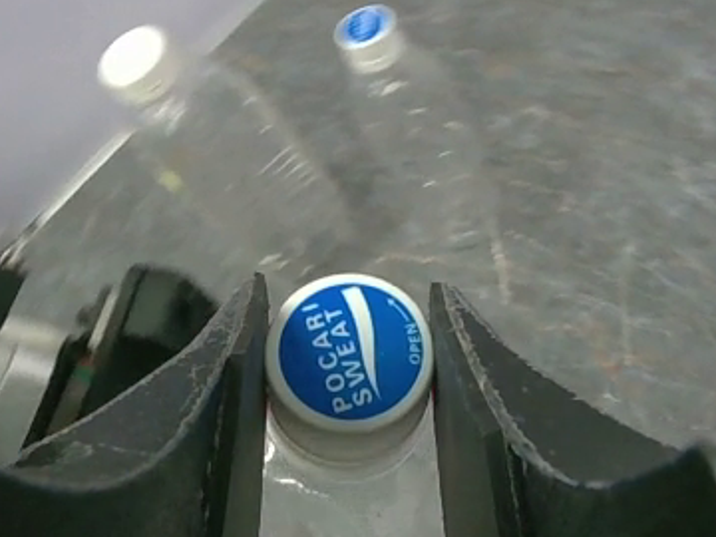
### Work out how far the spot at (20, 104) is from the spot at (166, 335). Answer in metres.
approx 0.60 m

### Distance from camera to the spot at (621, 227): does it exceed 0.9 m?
no

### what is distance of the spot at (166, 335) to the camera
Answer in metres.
Estimated at 0.22 m.

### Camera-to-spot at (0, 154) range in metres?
Approximately 0.75 m.

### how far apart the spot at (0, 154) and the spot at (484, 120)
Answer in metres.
I'd say 0.47 m.

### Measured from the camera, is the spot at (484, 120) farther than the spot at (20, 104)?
no

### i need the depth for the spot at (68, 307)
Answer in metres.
It's 0.68 m away.

